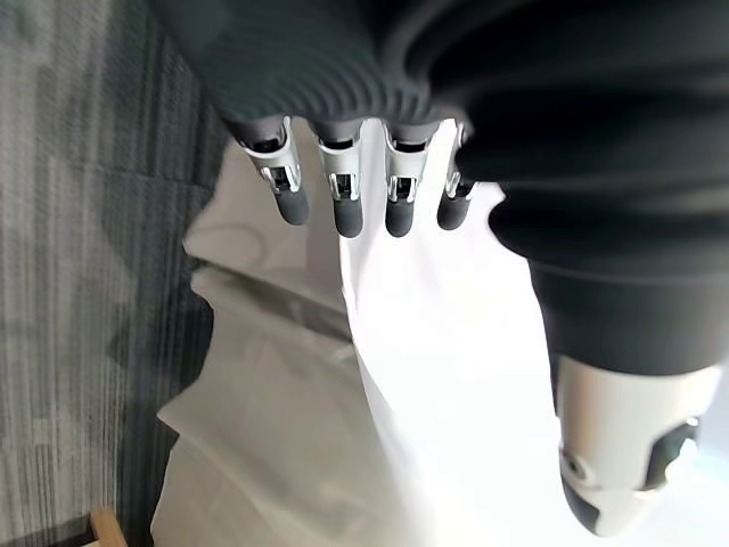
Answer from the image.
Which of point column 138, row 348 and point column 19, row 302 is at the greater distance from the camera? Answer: Point column 138, row 348
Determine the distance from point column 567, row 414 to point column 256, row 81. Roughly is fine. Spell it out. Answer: Ninety-two millimetres
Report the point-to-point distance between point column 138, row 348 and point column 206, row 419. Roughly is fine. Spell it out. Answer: Two hundred fifty-six millimetres
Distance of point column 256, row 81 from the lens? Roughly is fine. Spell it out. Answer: Seventy-two millimetres
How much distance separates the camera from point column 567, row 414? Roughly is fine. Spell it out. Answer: Seventy-three millimetres
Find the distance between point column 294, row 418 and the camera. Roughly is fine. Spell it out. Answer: Three hundred seventy-nine millimetres
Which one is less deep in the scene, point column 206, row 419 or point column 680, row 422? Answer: Point column 680, row 422
